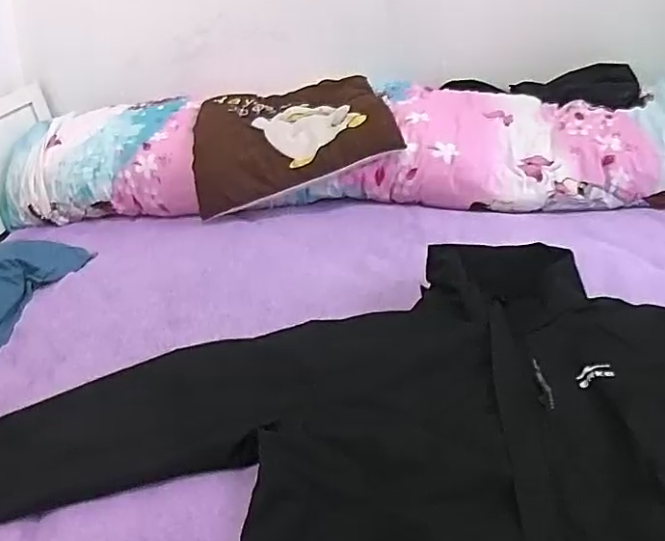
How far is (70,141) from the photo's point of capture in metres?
1.456

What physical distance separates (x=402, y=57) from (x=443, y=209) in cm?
53.7

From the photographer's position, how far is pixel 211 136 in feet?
4.243

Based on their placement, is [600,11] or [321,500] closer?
[321,500]

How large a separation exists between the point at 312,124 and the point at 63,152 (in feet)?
2.243

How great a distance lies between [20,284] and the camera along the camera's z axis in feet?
3.622

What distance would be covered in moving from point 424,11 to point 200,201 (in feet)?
2.401

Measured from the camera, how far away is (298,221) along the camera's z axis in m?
1.222

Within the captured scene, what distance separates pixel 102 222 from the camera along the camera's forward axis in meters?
1.394

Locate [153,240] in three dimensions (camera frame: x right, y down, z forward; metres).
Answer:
(-0.385, -0.077, 1.245)

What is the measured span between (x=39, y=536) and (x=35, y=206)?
1076 millimetres

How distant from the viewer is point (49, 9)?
5.166 feet

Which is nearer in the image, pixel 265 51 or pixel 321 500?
pixel 321 500

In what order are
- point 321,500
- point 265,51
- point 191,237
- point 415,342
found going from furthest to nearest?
point 265,51 > point 191,237 > point 415,342 > point 321,500

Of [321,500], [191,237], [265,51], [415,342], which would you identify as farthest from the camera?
[265,51]

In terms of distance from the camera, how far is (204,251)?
1.155 meters

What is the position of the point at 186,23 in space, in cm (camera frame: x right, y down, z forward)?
(-43.6, -70.5, 155.5)

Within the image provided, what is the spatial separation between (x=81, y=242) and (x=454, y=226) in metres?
0.837

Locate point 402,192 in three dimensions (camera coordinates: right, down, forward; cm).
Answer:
(13.8, -16.1, 121.3)

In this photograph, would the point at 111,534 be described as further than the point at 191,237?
No

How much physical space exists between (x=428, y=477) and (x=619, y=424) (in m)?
0.210

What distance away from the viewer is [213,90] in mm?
1632

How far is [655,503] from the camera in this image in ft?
1.506
